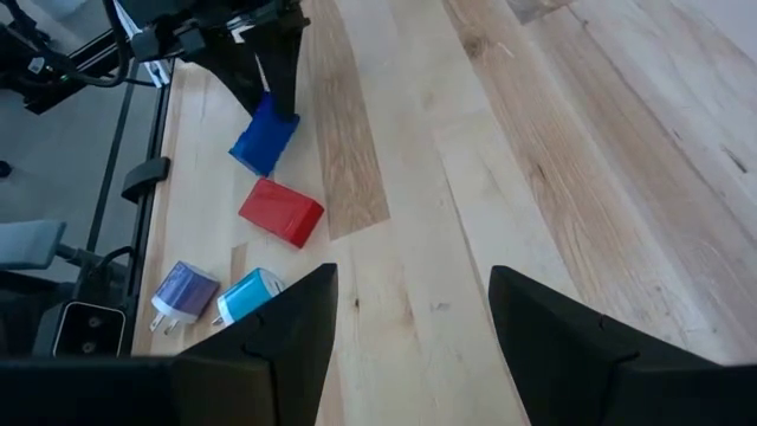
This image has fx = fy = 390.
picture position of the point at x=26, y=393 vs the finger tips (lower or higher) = Lower
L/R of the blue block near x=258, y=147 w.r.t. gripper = Left
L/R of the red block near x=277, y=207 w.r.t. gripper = Left
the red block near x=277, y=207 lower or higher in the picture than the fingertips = Higher
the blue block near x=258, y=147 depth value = 30.6 centimetres
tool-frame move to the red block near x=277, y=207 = 8.5 centimetres left / 3.8 centimetres down / 17.0 centimetres forward
